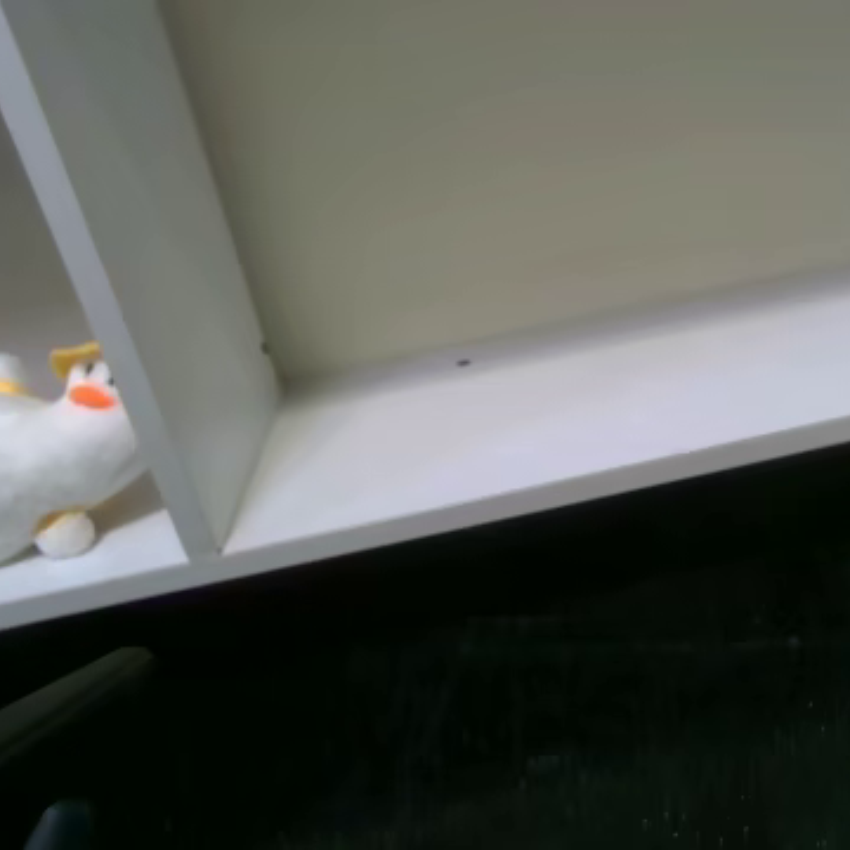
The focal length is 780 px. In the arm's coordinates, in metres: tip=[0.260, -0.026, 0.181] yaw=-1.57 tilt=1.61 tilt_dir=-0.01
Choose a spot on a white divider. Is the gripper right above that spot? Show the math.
White divider: pixel (138, 282)
Going straight down, the gripper lands: below the image
Error right in the image ≈ -0.148 m
Error up in the image ≈ 0.202 m
Image right, in the arm's axes = (cos(yaw), sin(yaw)) = (cos(-1.57), sin(-1.57)) = (0.001, -1.000)
Image up, in the arm's axes = (-sin(yaw), cos(yaw)) = (1.000, 0.001)
Move = error right × image right + error up × image up = -0.148 × (0.001, -1.000) + 0.202 × (1.000, 0.001) = (0.202, 0.148) m
Goal = tip + move = (0.260, -0.026) + (0.202, 0.148) = (0.462, 0.122) m
Distance to move = √(0.202² + 0.148²) = 0.250 m
Lined up (within 0.02 m)? 0.250 ≥ 0.02, so no
